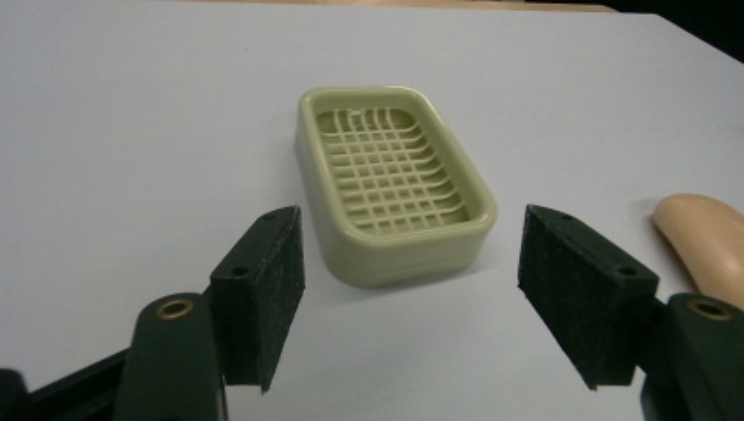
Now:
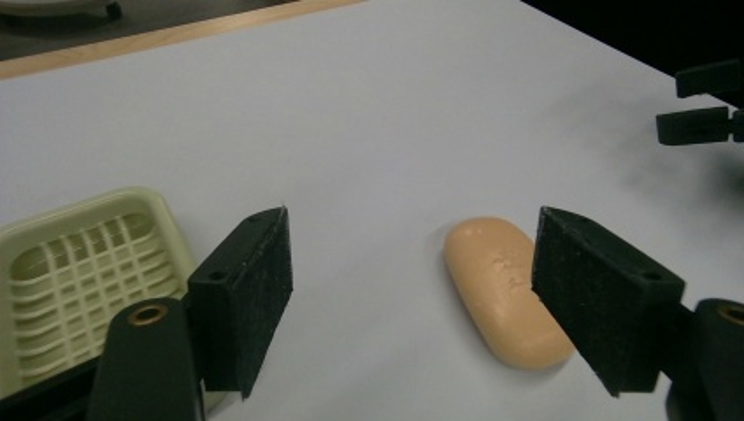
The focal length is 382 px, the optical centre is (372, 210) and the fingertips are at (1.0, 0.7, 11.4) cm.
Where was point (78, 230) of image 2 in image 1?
[359, 108]
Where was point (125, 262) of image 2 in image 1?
[393, 141]
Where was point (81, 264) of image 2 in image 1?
[360, 133]
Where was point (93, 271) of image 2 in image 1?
[370, 141]
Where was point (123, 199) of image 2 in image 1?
[395, 94]
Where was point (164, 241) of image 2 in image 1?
[430, 133]
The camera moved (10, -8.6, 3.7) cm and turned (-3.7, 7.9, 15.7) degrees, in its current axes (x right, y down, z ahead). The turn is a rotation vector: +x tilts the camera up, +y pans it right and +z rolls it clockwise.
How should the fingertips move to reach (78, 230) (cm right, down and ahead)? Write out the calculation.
Match in image 1: (359, 108)
Lens distortion: small
Corrected for the turn = (359, 108) rotated by (3.7, -7.9, -15.7) degrees = (274, 94)
Parallax in x = 274 - 78 = 196 px
Pixels from centre = 274 - 372 = -98 px
Depth = (focal length * move right - pixels from centre * move ahead) / parallax = (382 * 10 - (-98) * 3.7) / 196 = (3820 - (-362.6)) / 196 = 4182.6 / 196 = 21.3 cm
Right of the camera ≈ -16.6 cm
Down from the camera ≈ 1.1 cm
Offset = (right, down, depth) - fingertips = (-16.6, 1.1, 21.3) - (1.0, 0.7, 11.4) = (-17.6, 0.4, 9.9) cm
Between the fingers? no
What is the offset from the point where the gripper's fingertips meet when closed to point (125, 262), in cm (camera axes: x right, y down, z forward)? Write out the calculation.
Match in image 1: (393, 141)
Lens distortion: small
Corrected for the turn = (393, 141) rotated by (3.7, -7.9, -15.7) degrees = (318, 119)
Parallax in x = 318 - 125 = 193 px
Pixels from centre = 318 - 372 = -54 px
Depth = (focal length * move right - pixels from centre * move ahead) / parallax = (382 * 10 - (-54) * 3.7) / 193 = (3820 - (-199.8)) / 193 = 4019.8 / 193 = 20.8 cm
Right of the camera ≈ -13.6 cm
Down from the camera ≈ 2.8 cm
Offset = (right, down, depth) - fingertips = (-13.6, 2.8, 20.8) - (1.0, 0.7, 11.4) = (-14.6, 2.1, 9.4) cm
Between the fingers? no
